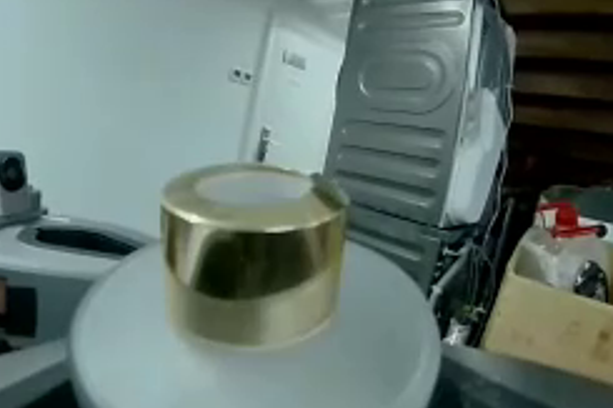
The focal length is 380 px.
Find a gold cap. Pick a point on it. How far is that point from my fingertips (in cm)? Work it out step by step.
Where the fingertips would meet: at (237, 337), depth ≈ 10.7 cm
Gold cap: at (251, 236), depth ≈ 5.0 cm
Forward = object depth - fingertip depth = 5.0 - 10.7 = -5.7 cm
Right of the fingertips ≈ 0.6 cm
Down from the fingertips ≈ -4.3 cm
Straight-line distance = √(forward² + right² + down²) = √((-5.7)² + 0.6² + (-4.3)²) = 7.2 cm
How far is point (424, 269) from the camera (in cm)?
110.8
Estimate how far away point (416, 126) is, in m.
1.185
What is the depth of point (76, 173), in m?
2.199
